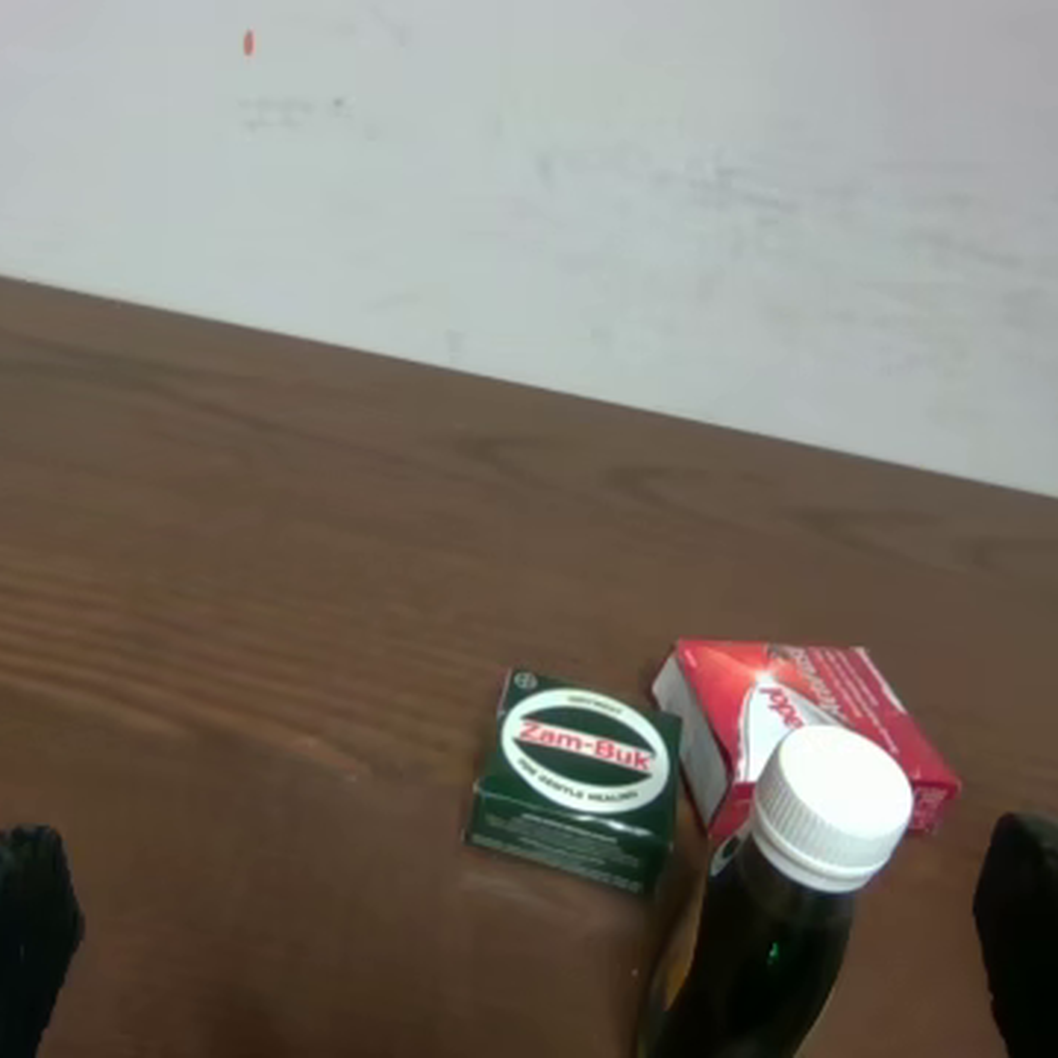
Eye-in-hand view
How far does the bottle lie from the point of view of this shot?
about 206mm
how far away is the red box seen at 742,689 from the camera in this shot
about 335mm
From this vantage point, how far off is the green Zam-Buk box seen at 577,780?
about 297mm
